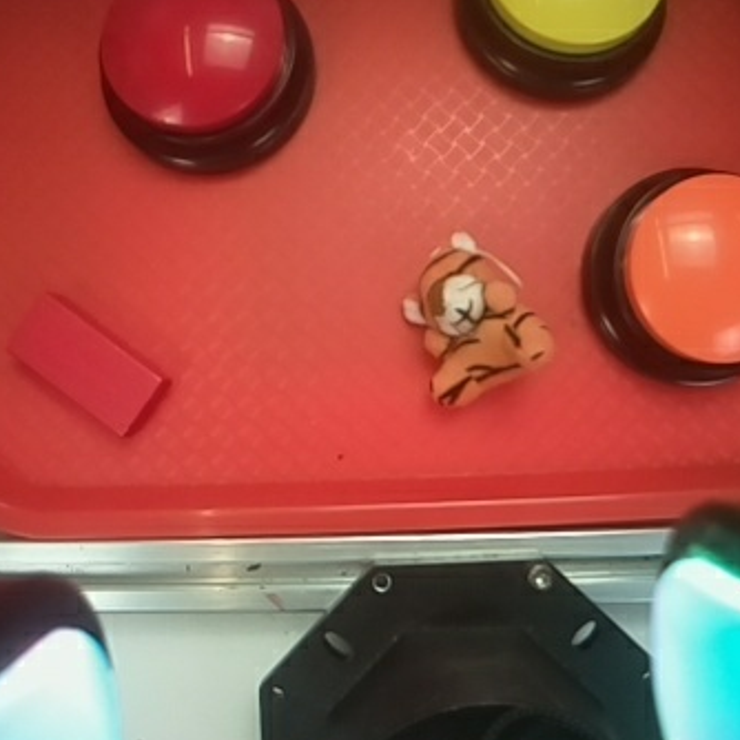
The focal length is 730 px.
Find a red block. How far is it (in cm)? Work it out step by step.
Location: (60, 346)
Edges: (25, 319), (148, 411)
Apparent size = √((148 - 25)² + (411 - 319)²) = 154 px
Actual size ≈ 6.0 cm
Distance from the camera = focal length · actual size / apparent size = 730 · 6.0 / 154 = 28.4 cm
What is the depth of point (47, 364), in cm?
27.7
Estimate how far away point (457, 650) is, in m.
0.248
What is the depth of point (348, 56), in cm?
30.1
